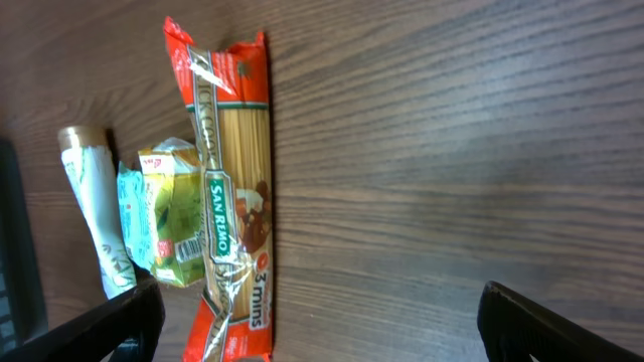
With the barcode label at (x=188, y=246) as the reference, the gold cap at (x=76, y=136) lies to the left in the picture.
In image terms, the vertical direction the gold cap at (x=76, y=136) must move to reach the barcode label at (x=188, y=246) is down.
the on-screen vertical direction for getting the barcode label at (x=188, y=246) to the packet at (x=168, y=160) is up
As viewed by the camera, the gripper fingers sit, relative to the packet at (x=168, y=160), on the right.
